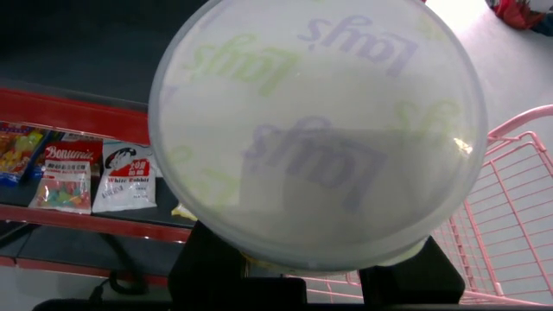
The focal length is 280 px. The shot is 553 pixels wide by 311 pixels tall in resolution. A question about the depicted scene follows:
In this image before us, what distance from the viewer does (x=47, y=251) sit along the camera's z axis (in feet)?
3.166

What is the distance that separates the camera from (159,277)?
0.977 metres

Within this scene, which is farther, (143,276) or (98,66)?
(143,276)

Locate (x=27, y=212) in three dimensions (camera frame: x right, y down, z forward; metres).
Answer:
(-0.564, 0.123, 0.638)

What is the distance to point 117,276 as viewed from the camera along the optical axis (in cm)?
97.8

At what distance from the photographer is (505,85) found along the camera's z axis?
2.039 meters

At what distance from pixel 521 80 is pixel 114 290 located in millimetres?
2843

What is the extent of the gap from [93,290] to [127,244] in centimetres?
21.0

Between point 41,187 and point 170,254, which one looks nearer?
point 41,187

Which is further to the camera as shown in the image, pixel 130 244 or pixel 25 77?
pixel 130 244

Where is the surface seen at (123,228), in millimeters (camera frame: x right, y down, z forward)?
(-360, 168, 668)

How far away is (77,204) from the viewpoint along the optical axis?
2.113 feet

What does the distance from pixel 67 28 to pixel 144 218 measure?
434 mm

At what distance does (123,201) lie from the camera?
0.656m

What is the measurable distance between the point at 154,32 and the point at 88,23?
0.083m

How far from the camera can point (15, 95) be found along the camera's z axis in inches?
11.64

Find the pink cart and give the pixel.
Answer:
(510, 215)

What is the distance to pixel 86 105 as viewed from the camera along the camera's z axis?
0.301 m
